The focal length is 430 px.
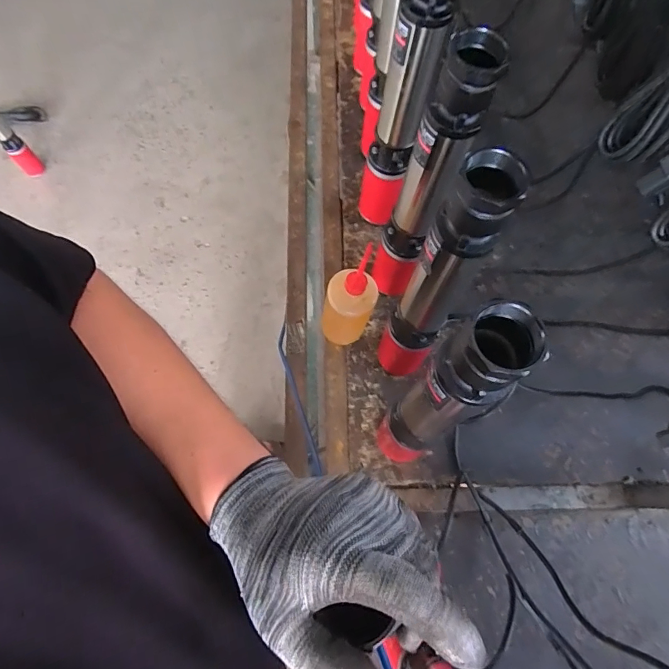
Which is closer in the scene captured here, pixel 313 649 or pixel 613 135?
pixel 313 649

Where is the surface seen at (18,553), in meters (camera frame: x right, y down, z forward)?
(-0.131, 0.091, 0.179)

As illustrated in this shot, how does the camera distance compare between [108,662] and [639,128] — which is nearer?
[108,662]

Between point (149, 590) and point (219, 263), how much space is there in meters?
1.53

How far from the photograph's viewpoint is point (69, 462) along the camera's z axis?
216 mm

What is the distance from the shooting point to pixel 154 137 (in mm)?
1820

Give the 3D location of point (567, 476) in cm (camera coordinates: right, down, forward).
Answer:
(37.4, 22.8, 68.4)

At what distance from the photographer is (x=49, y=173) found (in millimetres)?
1697

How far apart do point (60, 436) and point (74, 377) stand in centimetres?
4.2

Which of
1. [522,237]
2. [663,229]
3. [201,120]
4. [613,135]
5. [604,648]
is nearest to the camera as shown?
[663,229]

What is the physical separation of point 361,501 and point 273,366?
1348mm

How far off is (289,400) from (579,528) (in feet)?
1.62

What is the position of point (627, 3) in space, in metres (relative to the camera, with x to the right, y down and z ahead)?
(0.328, -0.370, 0.491)

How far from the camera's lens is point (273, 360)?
5.173 ft

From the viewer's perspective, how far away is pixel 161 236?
5.506 feet

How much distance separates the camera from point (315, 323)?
1.56 meters

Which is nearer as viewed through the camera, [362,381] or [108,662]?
[108,662]

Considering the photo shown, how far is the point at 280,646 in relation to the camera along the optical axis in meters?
0.23

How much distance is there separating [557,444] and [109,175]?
1811 mm

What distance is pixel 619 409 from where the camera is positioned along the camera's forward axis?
713mm

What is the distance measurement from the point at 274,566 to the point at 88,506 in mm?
101

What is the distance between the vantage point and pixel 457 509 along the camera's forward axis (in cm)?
65.6

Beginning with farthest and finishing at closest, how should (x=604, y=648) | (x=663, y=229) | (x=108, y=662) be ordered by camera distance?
(x=604, y=648) > (x=663, y=229) > (x=108, y=662)
